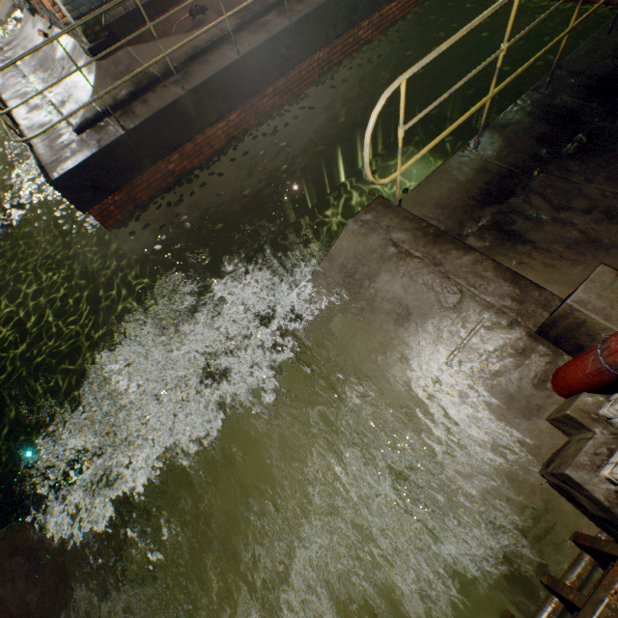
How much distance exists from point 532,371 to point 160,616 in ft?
9.91

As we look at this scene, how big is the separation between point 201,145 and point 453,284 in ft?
19.4

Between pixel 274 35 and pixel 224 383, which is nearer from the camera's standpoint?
pixel 224 383

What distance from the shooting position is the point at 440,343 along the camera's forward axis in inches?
94.8

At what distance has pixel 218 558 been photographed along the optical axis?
2.34 meters

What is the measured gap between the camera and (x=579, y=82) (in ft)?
11.6

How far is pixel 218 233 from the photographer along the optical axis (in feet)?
25.7

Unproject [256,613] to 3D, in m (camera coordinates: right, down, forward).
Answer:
(-0.36, 2.08, 2.11)

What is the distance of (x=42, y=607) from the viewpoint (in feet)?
7.14

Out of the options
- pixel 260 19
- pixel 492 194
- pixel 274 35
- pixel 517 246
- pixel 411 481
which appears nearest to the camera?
pixel 411 481

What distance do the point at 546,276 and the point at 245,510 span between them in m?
2.99

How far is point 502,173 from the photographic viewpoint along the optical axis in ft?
10.4

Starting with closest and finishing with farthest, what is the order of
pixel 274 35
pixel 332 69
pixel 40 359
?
pixel 274 35 → pixel 332 69 → pixel 40 359

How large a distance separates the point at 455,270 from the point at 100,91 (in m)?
7.19

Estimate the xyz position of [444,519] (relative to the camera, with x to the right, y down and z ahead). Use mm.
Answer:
(894, 1383, 2035)

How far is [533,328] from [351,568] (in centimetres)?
206

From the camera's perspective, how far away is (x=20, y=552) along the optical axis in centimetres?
236

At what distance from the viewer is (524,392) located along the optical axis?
2.10m

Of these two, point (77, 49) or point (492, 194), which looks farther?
point (77, 49)

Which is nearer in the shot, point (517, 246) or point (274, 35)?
point (517, 246)

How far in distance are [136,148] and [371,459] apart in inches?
243

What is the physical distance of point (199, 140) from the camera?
615cm

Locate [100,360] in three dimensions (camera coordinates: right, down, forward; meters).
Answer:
(-6.59, 1.64, 9.78)
